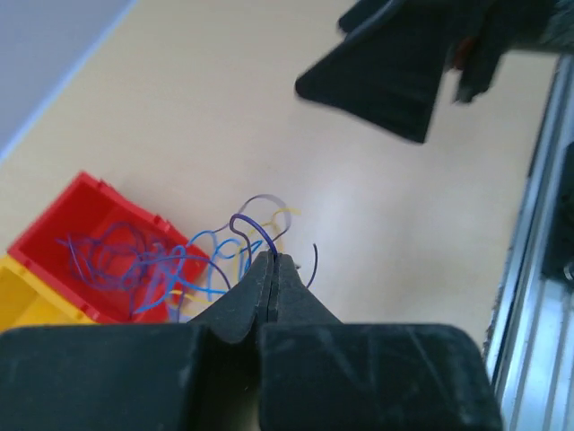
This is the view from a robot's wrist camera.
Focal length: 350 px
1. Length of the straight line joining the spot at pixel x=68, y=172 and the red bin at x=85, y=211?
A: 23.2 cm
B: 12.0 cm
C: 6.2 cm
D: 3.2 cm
B
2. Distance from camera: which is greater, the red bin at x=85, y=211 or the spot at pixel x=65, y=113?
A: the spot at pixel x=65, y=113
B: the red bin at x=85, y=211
A
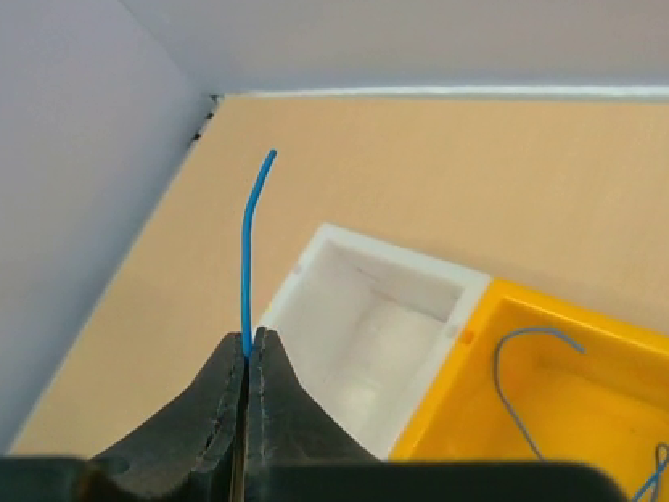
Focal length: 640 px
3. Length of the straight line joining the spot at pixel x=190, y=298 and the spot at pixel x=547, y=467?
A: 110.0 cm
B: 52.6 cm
B
